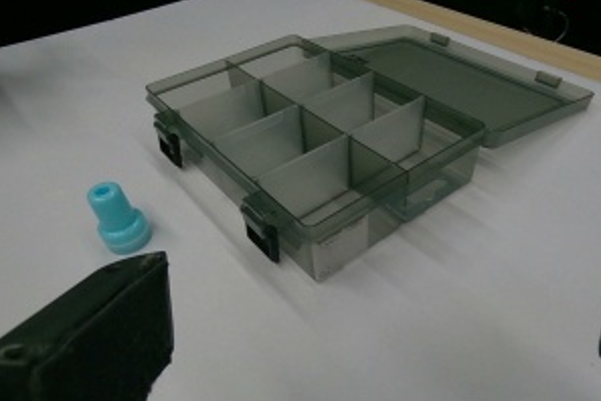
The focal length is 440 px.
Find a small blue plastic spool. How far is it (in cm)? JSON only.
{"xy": [122, 223], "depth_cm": 24.3}
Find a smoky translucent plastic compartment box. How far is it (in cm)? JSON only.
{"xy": [334, 128], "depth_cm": 26.2}
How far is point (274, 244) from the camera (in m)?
0.228
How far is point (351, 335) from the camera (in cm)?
20.8
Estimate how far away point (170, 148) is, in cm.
29.5
